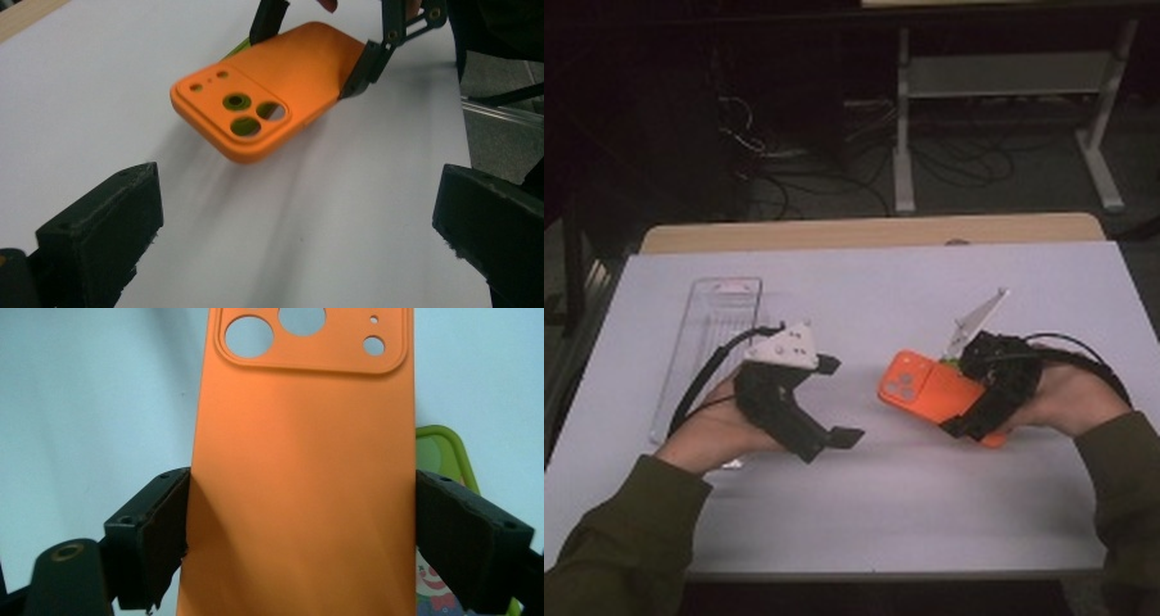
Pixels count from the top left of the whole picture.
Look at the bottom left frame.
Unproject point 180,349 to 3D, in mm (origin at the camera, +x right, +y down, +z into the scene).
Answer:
(-62, -76, 187)

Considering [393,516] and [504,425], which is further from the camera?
[504,425]

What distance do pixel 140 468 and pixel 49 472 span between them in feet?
0.18

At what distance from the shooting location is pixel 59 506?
166 millimetres

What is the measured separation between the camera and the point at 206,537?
8.0cm

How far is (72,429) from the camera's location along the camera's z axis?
17.6cm

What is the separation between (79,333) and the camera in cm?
18.9

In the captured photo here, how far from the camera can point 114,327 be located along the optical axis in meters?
0.19

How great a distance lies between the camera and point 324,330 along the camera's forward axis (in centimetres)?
8.7

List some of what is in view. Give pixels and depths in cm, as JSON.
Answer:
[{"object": "orange case", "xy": [301, 456], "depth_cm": 8.2}]

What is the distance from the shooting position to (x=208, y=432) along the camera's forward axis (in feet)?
0.28

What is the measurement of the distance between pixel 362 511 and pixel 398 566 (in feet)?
0.06

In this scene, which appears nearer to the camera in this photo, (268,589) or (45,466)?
(268,589)

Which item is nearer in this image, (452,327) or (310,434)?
(310,434)

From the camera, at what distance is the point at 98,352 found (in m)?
0.19

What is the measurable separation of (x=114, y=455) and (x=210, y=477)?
12.0cm

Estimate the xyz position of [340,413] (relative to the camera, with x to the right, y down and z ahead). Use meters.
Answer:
(0.020, -0.014, 0.083)

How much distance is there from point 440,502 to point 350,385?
4.1 cm
